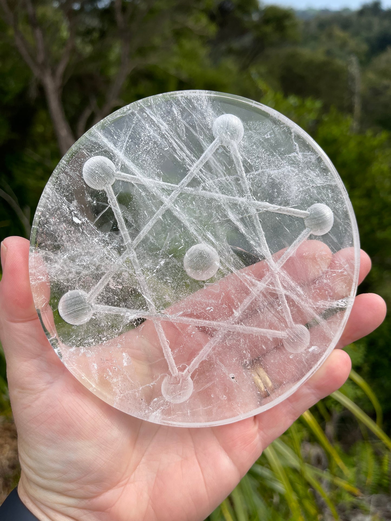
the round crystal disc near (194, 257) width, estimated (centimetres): 12
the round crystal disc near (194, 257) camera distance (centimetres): 16
